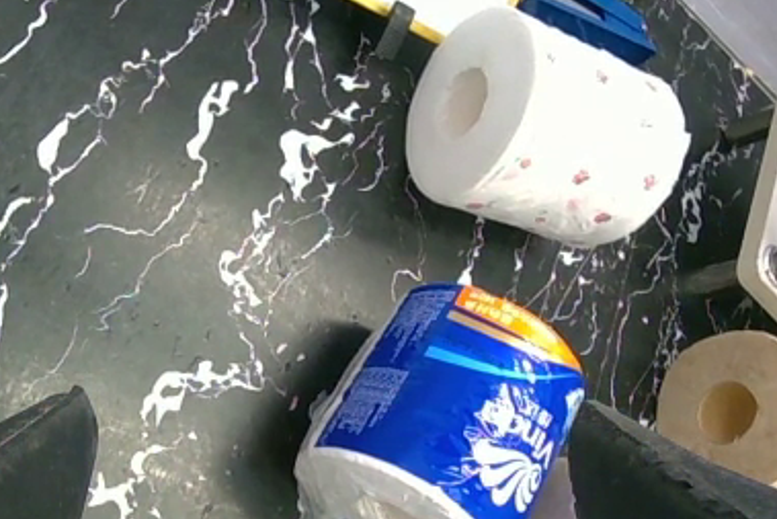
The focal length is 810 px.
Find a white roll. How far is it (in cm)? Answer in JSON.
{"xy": [536, 132], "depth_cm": 39.6}
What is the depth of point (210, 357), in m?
0.386
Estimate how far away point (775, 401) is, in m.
0.481
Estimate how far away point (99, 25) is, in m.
0.387
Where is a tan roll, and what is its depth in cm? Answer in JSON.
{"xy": [775, 413], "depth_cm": 47.8}
